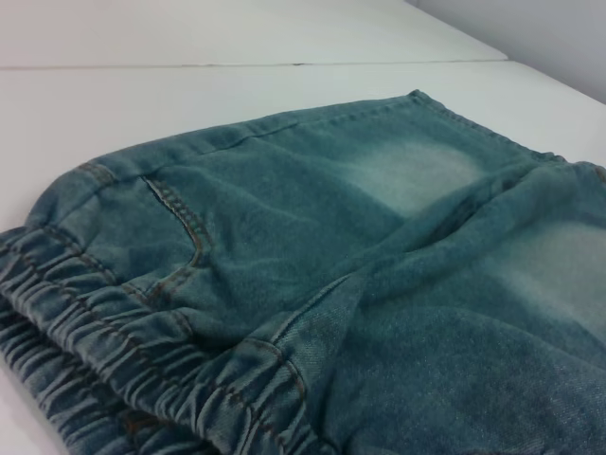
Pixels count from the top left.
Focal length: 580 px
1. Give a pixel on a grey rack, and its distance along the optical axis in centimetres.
I can't answer that: there isn't a grey rack in the photo.
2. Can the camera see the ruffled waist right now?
yes
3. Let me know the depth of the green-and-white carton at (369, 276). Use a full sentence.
The camera can't see the green-and-white carton from here.
